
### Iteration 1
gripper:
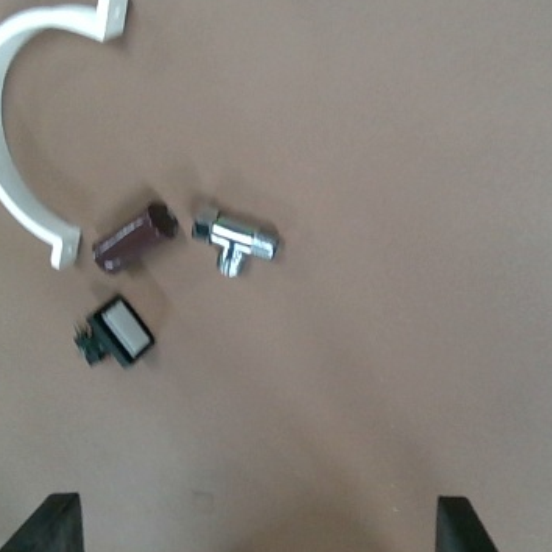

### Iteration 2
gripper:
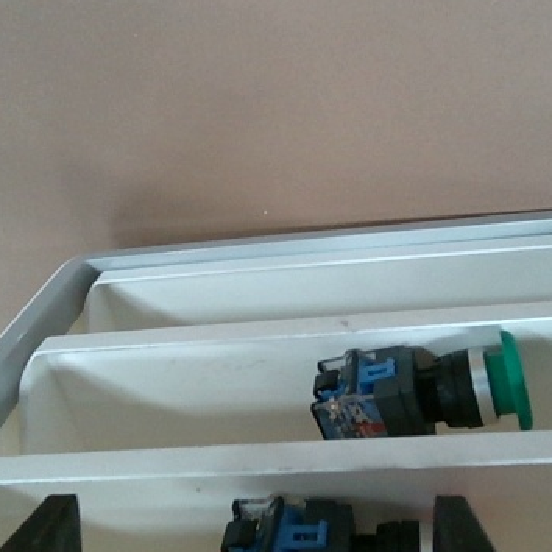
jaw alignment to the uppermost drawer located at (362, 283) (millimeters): 42 right, 59 up
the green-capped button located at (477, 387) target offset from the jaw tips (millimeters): 74 right, 28 up, 50 forward
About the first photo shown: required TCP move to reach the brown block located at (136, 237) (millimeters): 102 left, 84 up, 266 forward
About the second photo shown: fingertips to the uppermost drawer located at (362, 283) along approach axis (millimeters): 136
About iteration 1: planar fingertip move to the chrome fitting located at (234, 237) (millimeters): 32 left, 83 up
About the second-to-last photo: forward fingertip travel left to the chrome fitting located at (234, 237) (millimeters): 253
